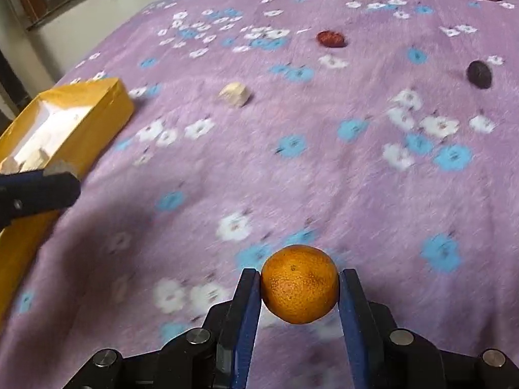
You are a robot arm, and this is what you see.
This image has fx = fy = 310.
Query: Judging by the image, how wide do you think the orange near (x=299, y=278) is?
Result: Approx. 2.8 cm.
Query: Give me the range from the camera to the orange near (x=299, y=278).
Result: Approx. 10.7 cm.
